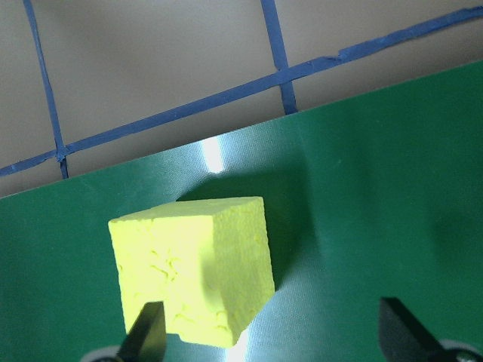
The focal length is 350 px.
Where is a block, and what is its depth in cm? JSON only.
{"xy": [192, 275], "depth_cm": 16.0}
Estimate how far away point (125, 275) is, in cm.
17.8
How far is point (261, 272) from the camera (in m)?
0.192
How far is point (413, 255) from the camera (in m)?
0.177
